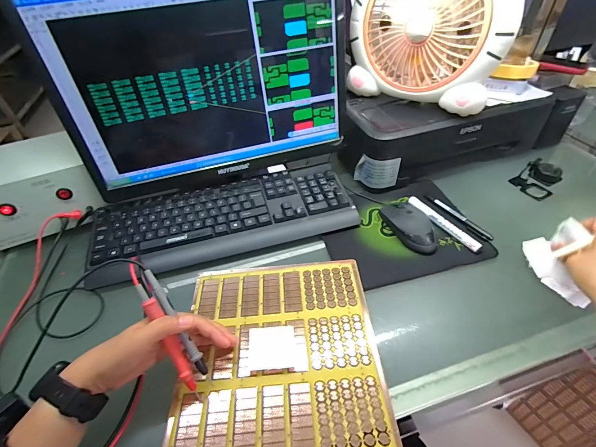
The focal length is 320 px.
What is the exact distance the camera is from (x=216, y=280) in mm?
475

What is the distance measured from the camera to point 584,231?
40.0 cm

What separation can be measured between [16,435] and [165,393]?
131 millimetres

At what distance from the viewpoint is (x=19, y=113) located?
5.774 feet

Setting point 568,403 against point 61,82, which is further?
point 568,403

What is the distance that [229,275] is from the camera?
18.94 inches

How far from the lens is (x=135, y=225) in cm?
51.5

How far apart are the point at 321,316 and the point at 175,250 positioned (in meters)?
0.245

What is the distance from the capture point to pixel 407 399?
356 millimetres

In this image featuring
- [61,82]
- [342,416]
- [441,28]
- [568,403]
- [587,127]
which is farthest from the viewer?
[587,127]

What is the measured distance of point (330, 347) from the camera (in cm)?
39.2

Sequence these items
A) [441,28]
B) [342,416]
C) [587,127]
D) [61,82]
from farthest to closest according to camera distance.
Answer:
[587,127], [441,28], [61,82], [342,416]

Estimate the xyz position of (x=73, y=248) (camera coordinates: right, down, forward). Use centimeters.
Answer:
(-37.1, 4.2, 52.6)

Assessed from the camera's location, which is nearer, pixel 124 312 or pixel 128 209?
pixel 124 312

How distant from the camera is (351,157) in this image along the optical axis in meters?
0.610

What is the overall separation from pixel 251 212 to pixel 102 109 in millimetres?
261

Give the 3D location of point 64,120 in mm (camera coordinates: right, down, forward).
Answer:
(-337, -149, 460)

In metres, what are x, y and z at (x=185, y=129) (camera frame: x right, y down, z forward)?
(-0.343, -0.288, 0.974)

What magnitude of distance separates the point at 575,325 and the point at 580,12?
1472 mm

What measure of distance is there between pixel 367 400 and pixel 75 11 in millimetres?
587

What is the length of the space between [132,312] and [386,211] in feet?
1.381

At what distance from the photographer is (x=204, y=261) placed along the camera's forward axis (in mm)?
499

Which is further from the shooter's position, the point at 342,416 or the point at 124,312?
the point at 124,312
